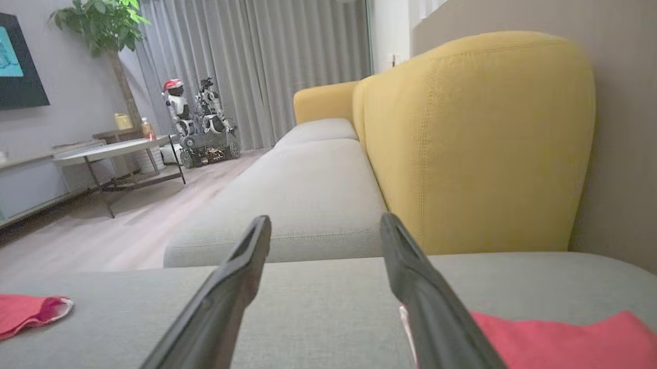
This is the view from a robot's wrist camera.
The camera sees the point at [110, 108] at a depth of 2.93 m.
In this photo, of the point at [294, 308] and the point at [516, 176], the more distant one is the point at [516, 176].
The depth offset of the point at [292, 88] relative to the point at [419, 312] is 3.56 m.
The camera sees the point at [95, 49] at a depth of 2.73 m.
The camera is separated from the point at [351, 38] by 3.43 m.
The point at [351, 38] and the point at [419, 312] are 3.83 m apart.
